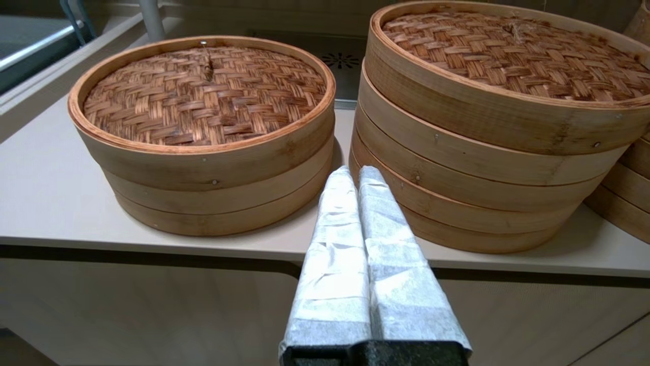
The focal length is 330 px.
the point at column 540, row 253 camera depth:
11.7 inches
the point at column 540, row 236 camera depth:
11.0 inches
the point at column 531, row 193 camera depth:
9.2 inches
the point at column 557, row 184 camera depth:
9.1 inches
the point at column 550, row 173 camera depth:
8.9 inches
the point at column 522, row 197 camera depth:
9.3 inches
